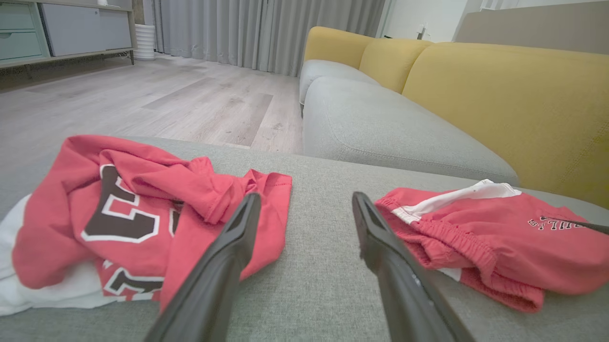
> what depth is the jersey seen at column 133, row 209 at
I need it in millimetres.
137
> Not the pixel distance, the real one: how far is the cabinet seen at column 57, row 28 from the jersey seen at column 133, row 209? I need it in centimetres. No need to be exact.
226
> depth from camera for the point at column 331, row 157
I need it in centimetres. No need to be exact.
59
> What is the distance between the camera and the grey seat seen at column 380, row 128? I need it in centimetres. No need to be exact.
64
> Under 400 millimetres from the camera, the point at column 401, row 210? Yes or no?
Yes.
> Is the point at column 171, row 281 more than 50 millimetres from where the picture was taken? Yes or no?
Yes.
